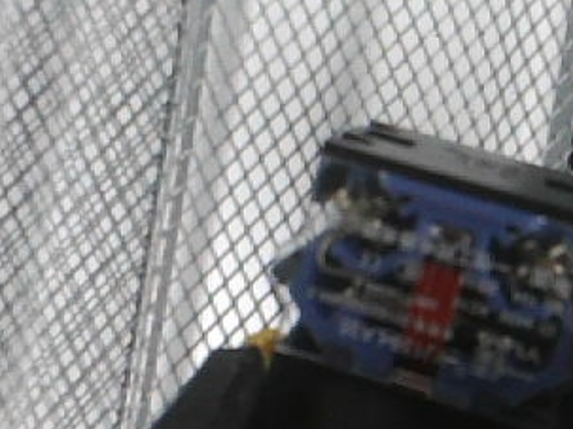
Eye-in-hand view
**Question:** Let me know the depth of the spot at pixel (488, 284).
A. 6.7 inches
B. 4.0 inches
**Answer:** B.

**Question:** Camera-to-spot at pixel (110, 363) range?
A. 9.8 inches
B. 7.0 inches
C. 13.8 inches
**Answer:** A.

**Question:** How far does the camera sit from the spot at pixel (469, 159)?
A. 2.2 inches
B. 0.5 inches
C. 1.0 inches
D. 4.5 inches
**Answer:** D.

